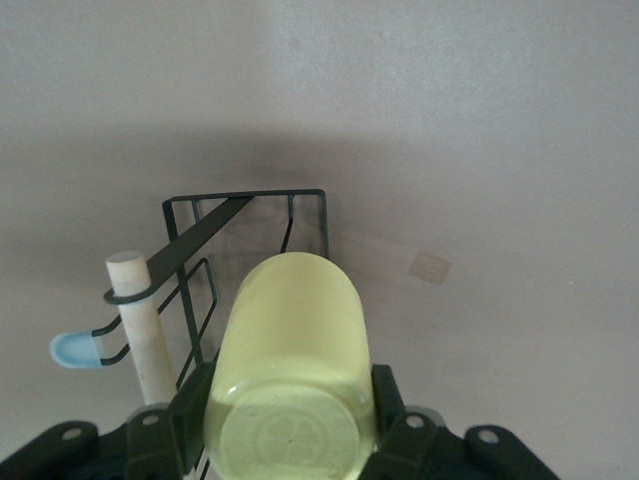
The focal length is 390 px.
range to point column 105, row 211 ... 13 inches
front-most of the yellow cup @ column 290, row 371, point column 39, row 332 ... the yellow cup @ column 290, row 371
closest between point column 167, row 410 and point column 314, row 292 ... point column 167, row 410
more remote of point column 415, row 430 and point column 168, row 317 ... point column 168, row 317
3D dist the yellow cup @ column 290, row 371 to point column 105, row 211 ... 11 inches
point column 84, row 431 observed depth ... 4 inches
Euclidean distance point column 39, row 332 to point column 167, row 410 ... 13 inches
point-to-point distance point column 84, row 431–point column 168, row 317 ... 10 inches
